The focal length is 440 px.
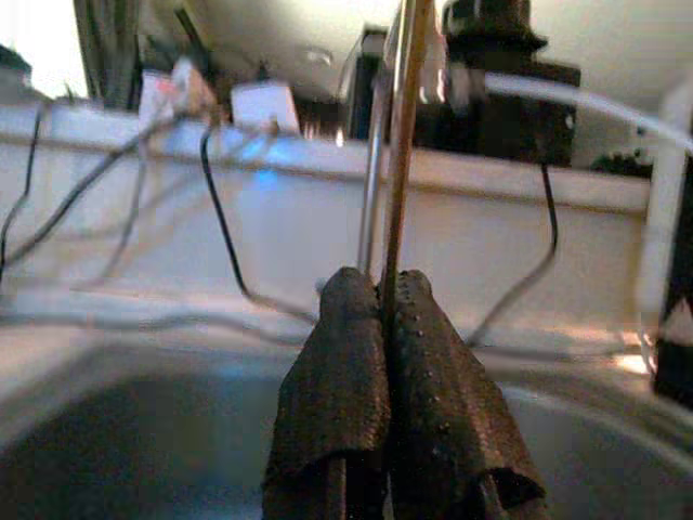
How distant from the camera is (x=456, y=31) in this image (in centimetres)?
63.4

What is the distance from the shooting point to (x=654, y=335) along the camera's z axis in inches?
17.71

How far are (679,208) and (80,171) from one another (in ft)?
2.044

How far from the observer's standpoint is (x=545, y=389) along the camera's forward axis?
1.422 feet

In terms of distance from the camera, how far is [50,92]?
0.452 meters

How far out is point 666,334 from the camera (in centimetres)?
43.2

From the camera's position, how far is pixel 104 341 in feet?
1.403

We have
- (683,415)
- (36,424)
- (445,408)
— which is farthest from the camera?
(683,415)

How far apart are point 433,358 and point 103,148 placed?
498 mm

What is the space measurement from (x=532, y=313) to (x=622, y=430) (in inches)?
7.42

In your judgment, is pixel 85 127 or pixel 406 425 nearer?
pixel 406 425

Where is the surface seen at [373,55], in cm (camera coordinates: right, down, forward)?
(3.6, -26.7, 58.3)

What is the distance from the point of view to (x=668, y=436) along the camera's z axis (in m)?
0.355

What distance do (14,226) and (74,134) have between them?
11.9 centimetres

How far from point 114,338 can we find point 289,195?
9.29 inches

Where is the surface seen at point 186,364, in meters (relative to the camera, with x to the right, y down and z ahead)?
(-0.148, 0.103, 0.405)

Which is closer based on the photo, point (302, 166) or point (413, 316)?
point (413, 316)

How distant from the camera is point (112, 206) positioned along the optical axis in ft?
1.544

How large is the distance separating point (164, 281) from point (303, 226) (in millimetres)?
170

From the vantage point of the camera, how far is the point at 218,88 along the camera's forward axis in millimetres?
517

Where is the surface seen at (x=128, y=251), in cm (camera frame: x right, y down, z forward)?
(-24.1, -0.3, 48.1)

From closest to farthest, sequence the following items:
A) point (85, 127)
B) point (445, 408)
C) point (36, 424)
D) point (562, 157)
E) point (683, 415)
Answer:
point (445, 408), point (36, 424), point (683, 415), point (85, 127), point (562, 157)

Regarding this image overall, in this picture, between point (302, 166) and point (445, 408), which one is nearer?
point (445, 408)
